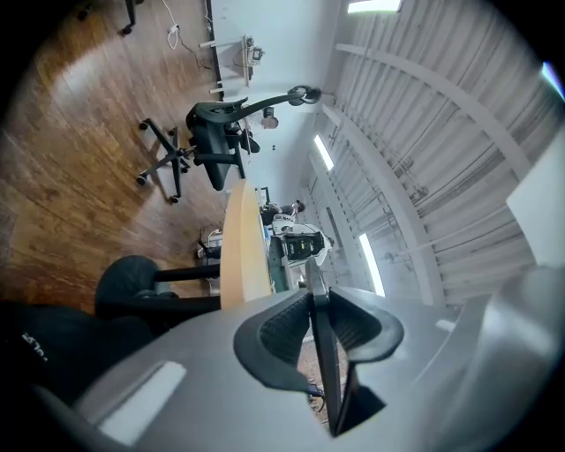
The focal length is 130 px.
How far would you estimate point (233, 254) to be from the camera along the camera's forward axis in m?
0.148

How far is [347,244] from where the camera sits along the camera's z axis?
11.205 ft

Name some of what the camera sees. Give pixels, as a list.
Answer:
- keyboard (319, 290)

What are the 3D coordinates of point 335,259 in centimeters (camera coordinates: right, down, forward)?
(173.0, 111.3, 416.6)

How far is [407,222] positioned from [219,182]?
2.286 metres

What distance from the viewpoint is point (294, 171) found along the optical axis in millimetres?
5092

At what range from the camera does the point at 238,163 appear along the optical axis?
0.720 meters

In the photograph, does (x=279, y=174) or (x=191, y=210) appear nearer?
(x=191, y=210)

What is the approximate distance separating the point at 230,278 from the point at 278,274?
0.630 m

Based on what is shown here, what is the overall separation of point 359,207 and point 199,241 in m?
3.251

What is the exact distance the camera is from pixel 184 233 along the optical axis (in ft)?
3.458

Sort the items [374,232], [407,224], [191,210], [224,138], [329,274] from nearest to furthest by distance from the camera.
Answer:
[224,138] < [191,210] < [407,224] < [374,232] < [329,274]

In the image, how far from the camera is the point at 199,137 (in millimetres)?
623

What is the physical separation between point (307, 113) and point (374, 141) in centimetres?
222.2

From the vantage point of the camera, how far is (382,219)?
2279 millimetres

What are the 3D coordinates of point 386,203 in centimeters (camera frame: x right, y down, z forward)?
(192.6, -41.5, 212.4)

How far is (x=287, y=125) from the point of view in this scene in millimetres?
3457
